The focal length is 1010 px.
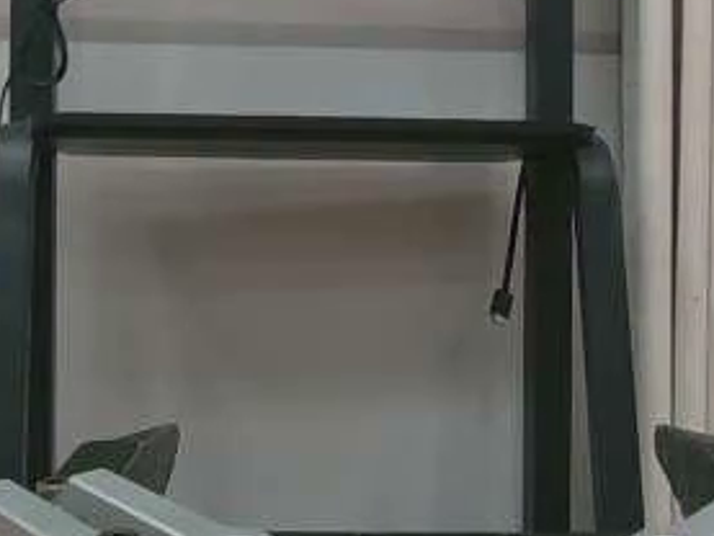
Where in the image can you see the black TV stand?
(292, 140)

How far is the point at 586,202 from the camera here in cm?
90.5

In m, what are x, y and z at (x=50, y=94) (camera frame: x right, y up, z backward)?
(-0.286, 0.162, -0.934)

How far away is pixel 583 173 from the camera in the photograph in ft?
2.978

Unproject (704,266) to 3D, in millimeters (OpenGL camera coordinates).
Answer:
(354, 1, -1020)

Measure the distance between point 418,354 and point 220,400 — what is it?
0.226 metres

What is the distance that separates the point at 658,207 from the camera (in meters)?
1.028

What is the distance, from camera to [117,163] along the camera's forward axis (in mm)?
1085

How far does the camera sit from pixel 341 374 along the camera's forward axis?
113.1cm

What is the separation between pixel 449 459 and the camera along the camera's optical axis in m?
1.153

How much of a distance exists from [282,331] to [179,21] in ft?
1.168

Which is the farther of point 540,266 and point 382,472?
point 382,472

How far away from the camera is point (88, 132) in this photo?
2.616 feet

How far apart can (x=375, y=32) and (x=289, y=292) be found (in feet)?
0.997

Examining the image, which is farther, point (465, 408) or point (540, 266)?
point (465, 408)

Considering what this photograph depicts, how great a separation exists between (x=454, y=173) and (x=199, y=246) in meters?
0.294

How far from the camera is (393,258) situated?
3.702 ft
